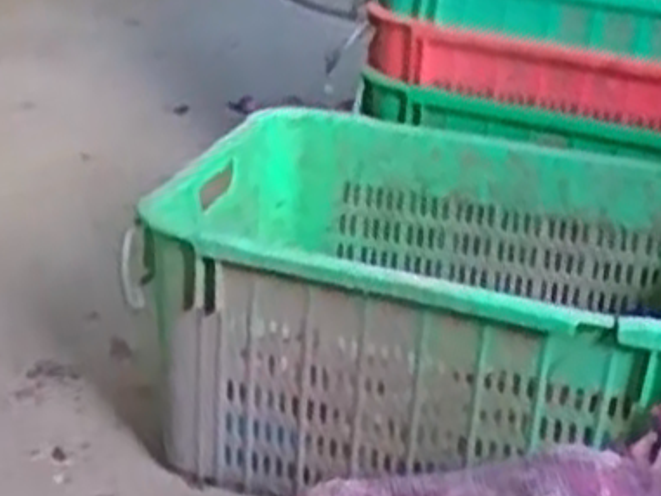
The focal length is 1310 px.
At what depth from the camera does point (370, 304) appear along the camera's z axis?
1161 mm

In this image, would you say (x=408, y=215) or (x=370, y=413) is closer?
(x=370, y=413)

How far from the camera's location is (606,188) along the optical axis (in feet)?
4.733

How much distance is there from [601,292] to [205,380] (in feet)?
1.492

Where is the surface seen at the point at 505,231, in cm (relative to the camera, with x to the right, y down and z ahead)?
(19.4, -1.8, 146.7)

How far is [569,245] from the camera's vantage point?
1.441 metres

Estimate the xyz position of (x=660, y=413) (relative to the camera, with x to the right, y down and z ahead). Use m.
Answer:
(0.271, 0.137, 1.087)

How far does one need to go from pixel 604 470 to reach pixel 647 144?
0.621 meters

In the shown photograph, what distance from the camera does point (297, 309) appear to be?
1185mm

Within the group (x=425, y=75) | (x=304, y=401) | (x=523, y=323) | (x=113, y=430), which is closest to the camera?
(x=523, y=323)

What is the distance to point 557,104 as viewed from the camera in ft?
4.967

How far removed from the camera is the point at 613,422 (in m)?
1.107

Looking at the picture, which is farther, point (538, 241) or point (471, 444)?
point (538, 241)

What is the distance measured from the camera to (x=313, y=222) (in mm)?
1530

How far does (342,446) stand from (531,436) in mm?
186

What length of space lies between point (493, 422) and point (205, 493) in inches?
12.51

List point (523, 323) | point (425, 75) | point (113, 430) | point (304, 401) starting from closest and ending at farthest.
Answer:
point (523, 323) → point (304, 401) → point (113, 430) → point (425, 75)

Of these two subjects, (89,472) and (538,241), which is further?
(538,241)

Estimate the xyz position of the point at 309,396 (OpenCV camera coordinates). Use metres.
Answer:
(-0.019, 0.139, 1.219)

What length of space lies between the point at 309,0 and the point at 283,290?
1643 mm

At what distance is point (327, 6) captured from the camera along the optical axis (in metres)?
2.877

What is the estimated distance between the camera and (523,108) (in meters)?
1.520

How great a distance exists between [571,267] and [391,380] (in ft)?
1.089
